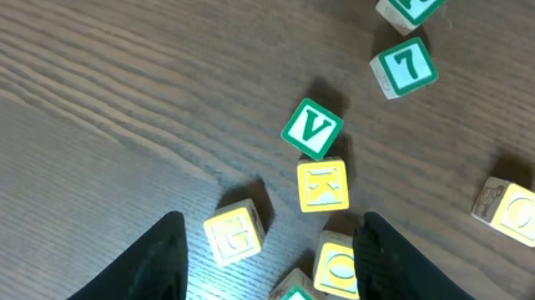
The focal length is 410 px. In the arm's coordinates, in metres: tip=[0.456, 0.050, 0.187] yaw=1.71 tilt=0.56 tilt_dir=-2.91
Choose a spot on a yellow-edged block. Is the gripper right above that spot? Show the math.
Yellow-edged block: at (235, 230)
Going straight down, the gripper lands at: (282, 167)
Gap right in the picture ~ -0.029 m
Gap up in the picture ~ -0.037 m
Picture right, in the arm's axes = (cos(yaw), sin(yaw)) = (cos(1.71), sin(1.71)) = (-0.139, 0.990)
Picture up, in the arm's axes = (-sin(yaw), cos(yaw)) = (-0.990, -0.139)
Move = gap right * picture right + gap up * picture up = -0.029 * (-0.139, 0.990) + (-0.037) * (-0.990, -0.139) = (0.041, -0.024) m
New position = tip + move = (0.456, 0.050) + (0.041, -0.024) = (0.497, 0.026) m
Length of the move = sqrt(0.041**2 + (-0.024)**2) = 0.048 m
Lined up (within 0.02 m)? 0.048 >= 0.02, so no
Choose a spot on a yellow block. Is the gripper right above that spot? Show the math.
Yellow block: at (321, 174)
Going straight down, the gripper lands at: (282, 167)
Gap right in the picture ~ 0.025 m
Gap up in the picture ~ -0.001 m
Picture right, in the arm's axes = (cos(yaw), sin(yaw)) = (cos(1.71), sin(1.71)) = (-0.139, 0.990)
Picture up, in the arm's axes = (-sin(yaw), cos(yaw)) = (-0.990, -0.139)
Move = gap right * picture right + gap up * picture up = 0.025 * (-0.139, 0.990) + (-0.001) * (-0.990, -0.139) = (-0.002, 0.025) m
New position = tip + move = (0.456, 0.050) + (-0.002, 0.025) = (0.454, 0.075) m
Length of the move = sqrt((-0.002)**2 + 0.025**2) = 0.025 m
Lined up (within 0.02 m)? 0.025 >= 0.02, so no
